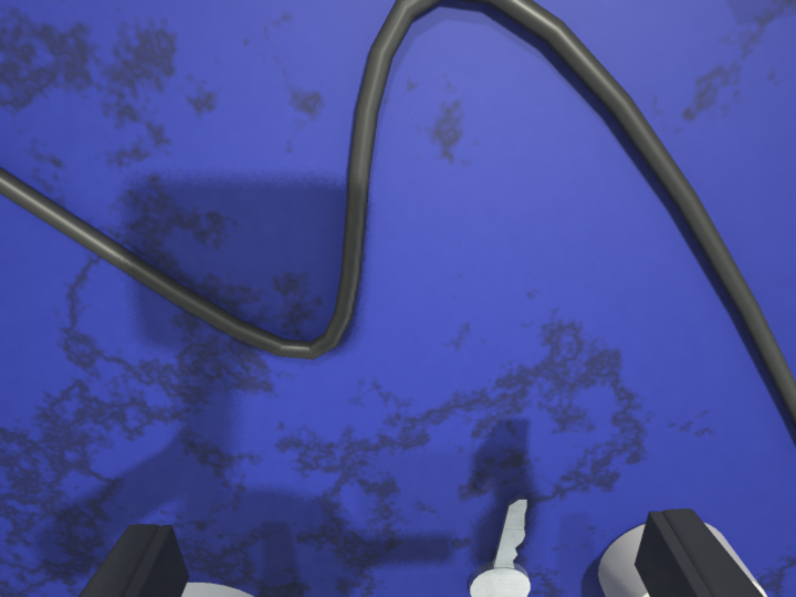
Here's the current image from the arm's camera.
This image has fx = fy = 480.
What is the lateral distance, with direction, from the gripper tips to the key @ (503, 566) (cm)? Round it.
3 centimetres to the right.
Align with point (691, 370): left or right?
Confirmed: right.
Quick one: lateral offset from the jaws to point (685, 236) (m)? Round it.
My estimate is 0.07 metres to the right.
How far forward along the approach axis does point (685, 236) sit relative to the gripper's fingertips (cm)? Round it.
It's 5 centimetres.
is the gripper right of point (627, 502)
no
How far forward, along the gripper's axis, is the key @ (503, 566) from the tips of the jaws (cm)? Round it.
Roughly 5 centimetres ahead of the tips.
